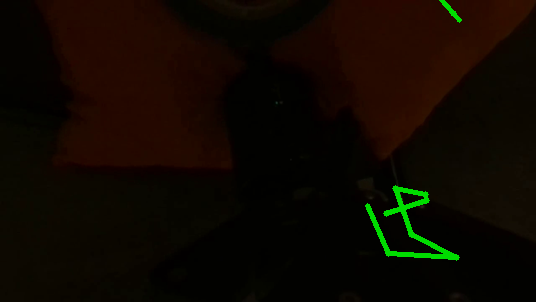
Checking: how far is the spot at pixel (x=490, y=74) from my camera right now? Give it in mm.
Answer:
363 millimetres
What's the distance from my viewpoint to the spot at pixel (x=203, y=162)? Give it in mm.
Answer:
337 millimetres
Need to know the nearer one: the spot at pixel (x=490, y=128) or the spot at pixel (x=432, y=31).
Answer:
the spot at pixel (x=432, y=31)
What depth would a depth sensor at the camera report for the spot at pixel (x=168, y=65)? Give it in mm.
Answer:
222 millimetres
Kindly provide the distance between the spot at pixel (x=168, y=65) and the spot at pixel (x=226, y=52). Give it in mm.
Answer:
43 millimetres
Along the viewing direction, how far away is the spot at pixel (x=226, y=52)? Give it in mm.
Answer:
220 millimetres
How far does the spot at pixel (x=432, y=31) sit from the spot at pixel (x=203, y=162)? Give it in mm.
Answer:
244 millimetres
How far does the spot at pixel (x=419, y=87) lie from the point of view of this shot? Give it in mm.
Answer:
277 millimetres
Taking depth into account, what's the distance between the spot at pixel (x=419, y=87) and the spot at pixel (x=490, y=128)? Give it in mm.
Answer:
161 millimetres
